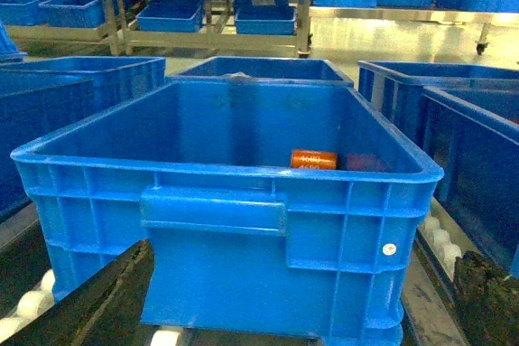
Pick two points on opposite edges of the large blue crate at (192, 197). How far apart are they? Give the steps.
Physical size ≈ 30.7 cm
Edges: (21, 174), (415, 227)
Size in the image = √((415 − 21)² + (227 − 174)²) = 398 px
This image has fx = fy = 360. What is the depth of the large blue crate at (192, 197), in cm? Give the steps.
Depth = focal length × physical size ÷ size in the image = 360 × 30.7 ÷ 398 = 27.8 cm
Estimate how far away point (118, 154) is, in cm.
44.0
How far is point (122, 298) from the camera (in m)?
0.08
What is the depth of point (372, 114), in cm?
46.9
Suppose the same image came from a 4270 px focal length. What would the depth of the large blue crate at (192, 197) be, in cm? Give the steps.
Depth = focal length × physical size ÷ size in the image = 4270 × 30.7 ÷ 398 = 329.4 cm
